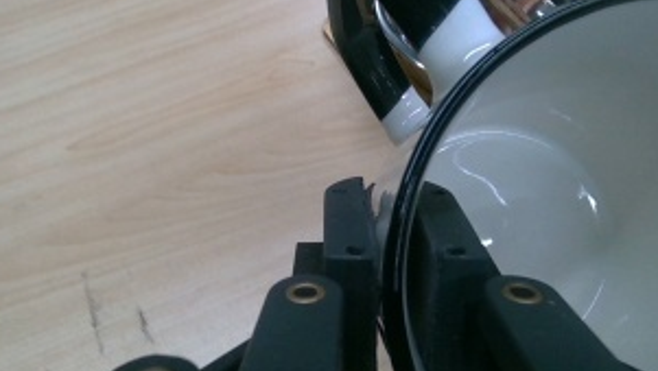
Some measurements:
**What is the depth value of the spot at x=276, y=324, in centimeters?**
6.5

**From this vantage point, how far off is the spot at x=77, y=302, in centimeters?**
23.1

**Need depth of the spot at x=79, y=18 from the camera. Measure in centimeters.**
32.9

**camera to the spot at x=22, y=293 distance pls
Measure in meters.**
0.233

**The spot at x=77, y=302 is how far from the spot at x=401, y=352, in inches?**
8.0

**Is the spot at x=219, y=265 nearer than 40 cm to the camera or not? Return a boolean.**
true

